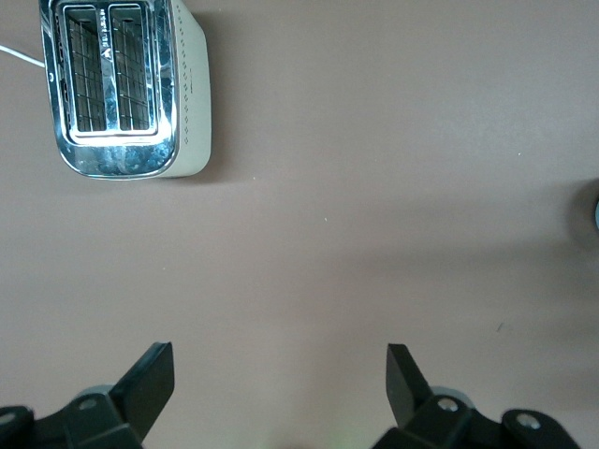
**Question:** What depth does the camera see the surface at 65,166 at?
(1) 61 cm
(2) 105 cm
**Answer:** 1

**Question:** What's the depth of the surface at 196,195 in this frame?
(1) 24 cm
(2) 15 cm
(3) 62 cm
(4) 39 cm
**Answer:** 3

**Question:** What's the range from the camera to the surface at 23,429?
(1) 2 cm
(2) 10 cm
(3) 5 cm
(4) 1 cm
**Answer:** 2

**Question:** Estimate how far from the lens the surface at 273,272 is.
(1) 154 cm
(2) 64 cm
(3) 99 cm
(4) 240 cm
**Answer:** 2

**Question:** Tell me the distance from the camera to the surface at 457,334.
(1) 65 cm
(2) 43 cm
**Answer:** 1

